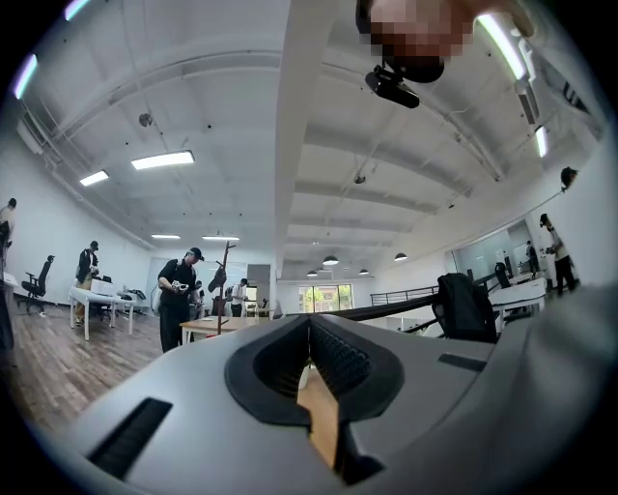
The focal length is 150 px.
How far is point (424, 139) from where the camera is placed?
2156 mm

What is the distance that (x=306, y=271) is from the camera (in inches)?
265.38

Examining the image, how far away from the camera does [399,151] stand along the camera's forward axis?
253.9 centimetres

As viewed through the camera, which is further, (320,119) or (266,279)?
(266,279)

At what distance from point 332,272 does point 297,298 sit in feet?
6.725

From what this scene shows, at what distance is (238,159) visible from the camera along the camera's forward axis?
2630 millimetres

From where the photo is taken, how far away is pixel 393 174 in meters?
3.262

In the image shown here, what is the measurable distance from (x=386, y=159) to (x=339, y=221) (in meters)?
2.911

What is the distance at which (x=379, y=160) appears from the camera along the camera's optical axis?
262.7 cm

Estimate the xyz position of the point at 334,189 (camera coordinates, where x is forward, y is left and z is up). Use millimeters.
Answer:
(3875, -718, 1571)

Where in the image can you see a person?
(178,296)

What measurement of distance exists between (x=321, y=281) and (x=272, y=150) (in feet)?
17.731

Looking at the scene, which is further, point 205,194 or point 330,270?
point 330,270

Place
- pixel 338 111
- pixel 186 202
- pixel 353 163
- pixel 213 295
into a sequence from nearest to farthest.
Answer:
1. pixel 338 111
2. pixel 353 163
3. pixel 186 202
4. pixel 213 295

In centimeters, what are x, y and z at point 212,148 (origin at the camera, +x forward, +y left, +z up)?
(226.7, 189.5, 192.3)

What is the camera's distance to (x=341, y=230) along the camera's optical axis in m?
5.791

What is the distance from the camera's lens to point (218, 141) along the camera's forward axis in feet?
7.091

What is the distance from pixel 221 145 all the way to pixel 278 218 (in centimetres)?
198.2
